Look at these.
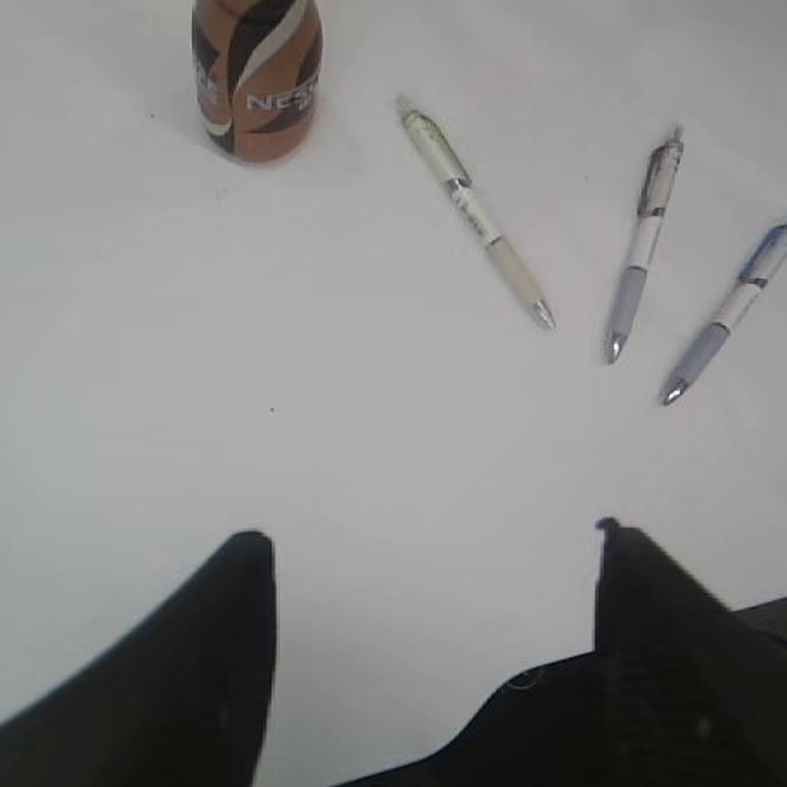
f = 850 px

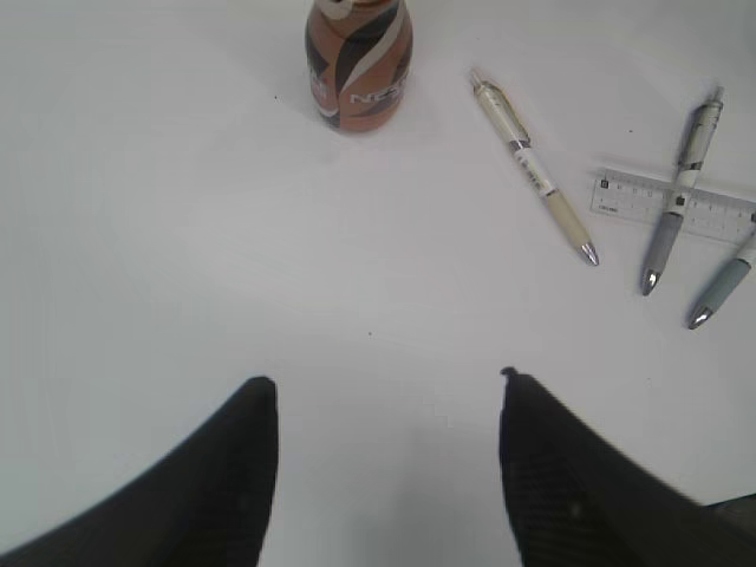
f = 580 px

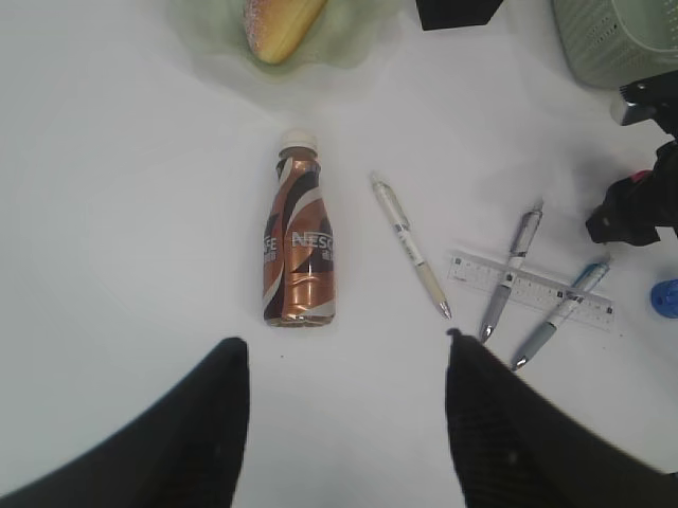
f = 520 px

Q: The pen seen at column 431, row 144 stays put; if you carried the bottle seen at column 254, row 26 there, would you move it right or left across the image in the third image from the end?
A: right
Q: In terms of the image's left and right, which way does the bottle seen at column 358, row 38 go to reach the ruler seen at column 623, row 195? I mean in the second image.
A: right
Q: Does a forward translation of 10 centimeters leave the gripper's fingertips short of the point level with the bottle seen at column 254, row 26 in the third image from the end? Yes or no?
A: yes
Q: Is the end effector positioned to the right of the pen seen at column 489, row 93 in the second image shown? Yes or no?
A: no
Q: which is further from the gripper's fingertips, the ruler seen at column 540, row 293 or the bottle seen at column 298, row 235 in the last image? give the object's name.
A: ruler
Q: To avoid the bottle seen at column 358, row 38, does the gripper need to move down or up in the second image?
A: down
